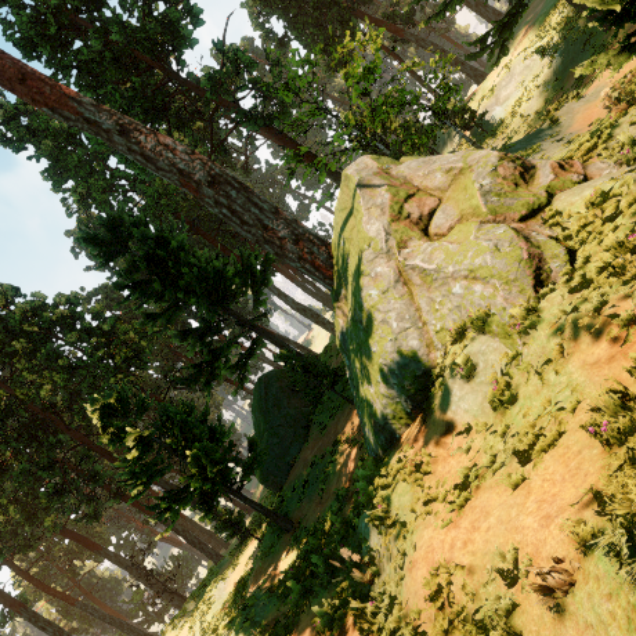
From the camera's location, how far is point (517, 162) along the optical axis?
951 cm

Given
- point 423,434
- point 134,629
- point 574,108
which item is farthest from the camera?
point 134,629

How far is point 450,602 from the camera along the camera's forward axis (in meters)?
5.19

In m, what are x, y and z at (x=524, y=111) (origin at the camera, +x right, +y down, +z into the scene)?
(13.35, -13.33, 29.45)

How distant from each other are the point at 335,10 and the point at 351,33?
97.8 inches

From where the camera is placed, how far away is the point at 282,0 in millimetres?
42306

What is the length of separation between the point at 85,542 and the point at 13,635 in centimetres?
5546

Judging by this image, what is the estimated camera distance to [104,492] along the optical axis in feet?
159

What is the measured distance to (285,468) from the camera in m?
19.5

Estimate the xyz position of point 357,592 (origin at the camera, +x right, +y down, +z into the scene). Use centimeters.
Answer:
(78, 551, 871)

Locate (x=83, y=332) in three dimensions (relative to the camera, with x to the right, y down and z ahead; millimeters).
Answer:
(-15607, 1017, 28989)

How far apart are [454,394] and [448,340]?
1.21 metres

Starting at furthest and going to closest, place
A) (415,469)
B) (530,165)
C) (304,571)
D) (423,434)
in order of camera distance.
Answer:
(304,571) → (530,165) → (423,434) → (415,469)

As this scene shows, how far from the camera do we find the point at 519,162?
9.51 metres

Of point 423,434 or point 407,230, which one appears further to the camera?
point 407,230

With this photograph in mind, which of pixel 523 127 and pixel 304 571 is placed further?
pixel 523 127

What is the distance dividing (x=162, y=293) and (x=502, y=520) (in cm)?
2026

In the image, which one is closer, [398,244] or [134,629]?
[398,244]

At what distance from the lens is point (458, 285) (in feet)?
27.5

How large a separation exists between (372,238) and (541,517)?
7.41 metres

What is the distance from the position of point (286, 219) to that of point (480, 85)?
33.5m

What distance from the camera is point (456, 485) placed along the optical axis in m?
6.62

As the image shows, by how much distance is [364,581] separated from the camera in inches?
324
